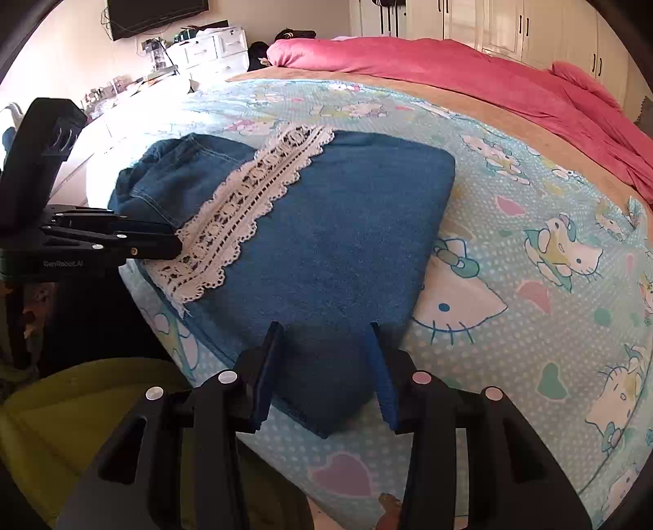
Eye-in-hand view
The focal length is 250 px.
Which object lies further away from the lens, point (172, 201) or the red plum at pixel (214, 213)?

not in this picture

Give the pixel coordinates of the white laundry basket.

not in view

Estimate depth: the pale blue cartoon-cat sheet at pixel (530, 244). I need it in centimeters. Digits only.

15.6

